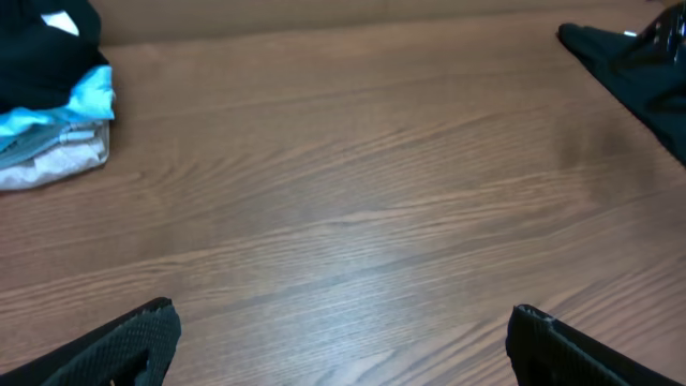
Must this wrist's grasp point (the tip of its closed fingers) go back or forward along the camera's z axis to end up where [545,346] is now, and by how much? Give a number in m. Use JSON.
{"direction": "back", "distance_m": 0.018}

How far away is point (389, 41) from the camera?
2.061 ft

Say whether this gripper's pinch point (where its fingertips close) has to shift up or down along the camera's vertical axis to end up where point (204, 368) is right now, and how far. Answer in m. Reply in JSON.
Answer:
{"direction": "down", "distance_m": 0.136}

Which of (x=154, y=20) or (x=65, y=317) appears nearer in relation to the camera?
(x=65, y=317)

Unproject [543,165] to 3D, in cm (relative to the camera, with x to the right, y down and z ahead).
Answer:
(29.9, -4.3, 51.9)

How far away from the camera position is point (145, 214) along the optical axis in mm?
410

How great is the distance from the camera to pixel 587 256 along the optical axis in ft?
1.47

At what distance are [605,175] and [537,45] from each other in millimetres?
302

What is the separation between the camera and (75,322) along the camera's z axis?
0.34 metres

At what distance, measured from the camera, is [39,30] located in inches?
13.89

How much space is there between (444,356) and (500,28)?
0.63m

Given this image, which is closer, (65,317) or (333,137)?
(65,317)

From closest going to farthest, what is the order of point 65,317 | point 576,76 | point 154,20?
point 65,317
point 154,20
point 576,76

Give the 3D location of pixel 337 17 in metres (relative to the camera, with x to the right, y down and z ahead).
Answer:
(-0.013, -0.321, 0.631)

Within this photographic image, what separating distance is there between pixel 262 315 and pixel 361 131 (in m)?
0.29

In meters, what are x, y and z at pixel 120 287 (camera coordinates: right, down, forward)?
(-0.237, 0.099, 0.366)

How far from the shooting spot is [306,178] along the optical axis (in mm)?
461

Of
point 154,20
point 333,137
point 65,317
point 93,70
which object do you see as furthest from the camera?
point 154,20

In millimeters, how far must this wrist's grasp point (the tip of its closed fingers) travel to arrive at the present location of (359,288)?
309

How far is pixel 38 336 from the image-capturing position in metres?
0.34

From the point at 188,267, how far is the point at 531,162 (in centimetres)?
49.0

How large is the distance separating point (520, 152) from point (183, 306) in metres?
0.50

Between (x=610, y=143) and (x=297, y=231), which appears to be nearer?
(x=297, y=231)

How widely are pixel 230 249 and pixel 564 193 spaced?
18.16 inches

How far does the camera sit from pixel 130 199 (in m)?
0.42

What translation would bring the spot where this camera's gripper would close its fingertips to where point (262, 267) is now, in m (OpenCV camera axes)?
(-0.092, 0.049, 0.299)

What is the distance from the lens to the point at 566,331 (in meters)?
0.07
